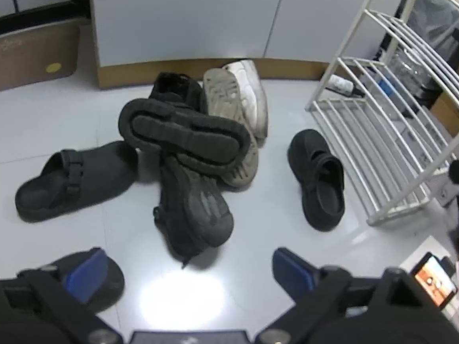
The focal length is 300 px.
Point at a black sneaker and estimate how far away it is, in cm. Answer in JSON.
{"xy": [192, 214], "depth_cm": 50.8}
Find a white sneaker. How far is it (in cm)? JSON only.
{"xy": [252, 91], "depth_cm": 73.6}
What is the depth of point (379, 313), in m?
0.06
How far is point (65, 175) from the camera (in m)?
0.56
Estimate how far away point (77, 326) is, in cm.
6.4
